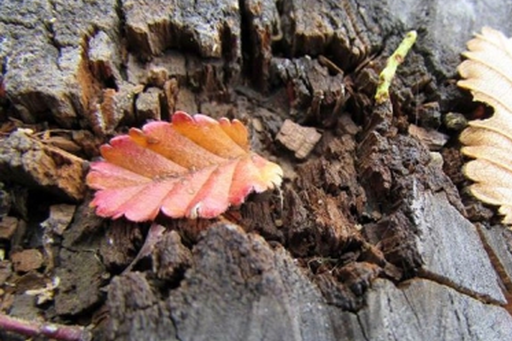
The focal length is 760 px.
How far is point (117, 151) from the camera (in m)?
0.088
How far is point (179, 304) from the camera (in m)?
0.076
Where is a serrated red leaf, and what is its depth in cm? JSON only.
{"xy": [179, 170], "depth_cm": 9.0}
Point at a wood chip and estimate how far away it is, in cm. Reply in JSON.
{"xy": [298, 139], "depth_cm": 9.8}
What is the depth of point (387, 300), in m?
0.081
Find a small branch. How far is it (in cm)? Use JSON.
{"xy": [393, 67], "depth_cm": 10.0}
